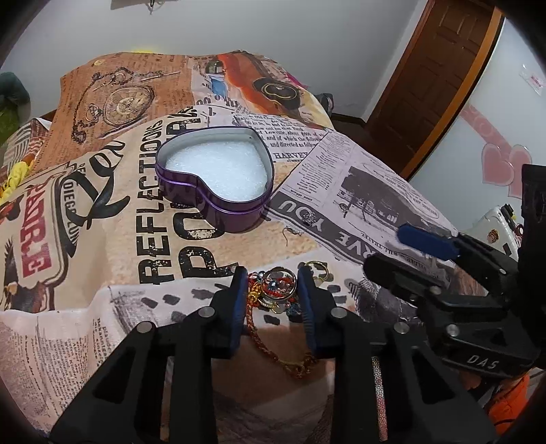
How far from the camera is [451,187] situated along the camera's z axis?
0.80 metres

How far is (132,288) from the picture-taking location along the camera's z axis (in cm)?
10.0

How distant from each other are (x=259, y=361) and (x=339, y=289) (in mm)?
78

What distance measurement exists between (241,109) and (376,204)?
0.31 meters

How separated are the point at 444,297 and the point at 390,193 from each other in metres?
0.18

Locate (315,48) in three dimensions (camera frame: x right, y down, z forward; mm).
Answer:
(315, -1276, 1150)

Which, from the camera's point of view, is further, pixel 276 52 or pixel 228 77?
pixel 276 52

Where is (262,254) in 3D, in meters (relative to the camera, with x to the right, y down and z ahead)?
(-0.008, 0.025, 0.151)

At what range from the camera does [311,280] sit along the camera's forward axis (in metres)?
0.10

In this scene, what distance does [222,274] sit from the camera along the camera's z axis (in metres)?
0.14

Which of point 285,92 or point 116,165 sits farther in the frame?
point 285,92

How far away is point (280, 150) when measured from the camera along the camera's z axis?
238 mm

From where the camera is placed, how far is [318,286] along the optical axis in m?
0.14

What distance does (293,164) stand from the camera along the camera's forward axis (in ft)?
0.75

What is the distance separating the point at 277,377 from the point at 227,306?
0.158 feet

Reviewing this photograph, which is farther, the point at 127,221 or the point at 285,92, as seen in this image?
the point at 285,92

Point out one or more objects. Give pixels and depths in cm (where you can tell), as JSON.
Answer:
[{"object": "purple heart-shaped tin", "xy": [218, 181], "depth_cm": 15.7}, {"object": "hook earring", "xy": [292, 232], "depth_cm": 16.8}, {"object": "printed blanket", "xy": [102, 239], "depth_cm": 11.5}, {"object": "red-and-gold braided bracelet", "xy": [273, 352]}]

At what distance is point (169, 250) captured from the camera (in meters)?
0.13
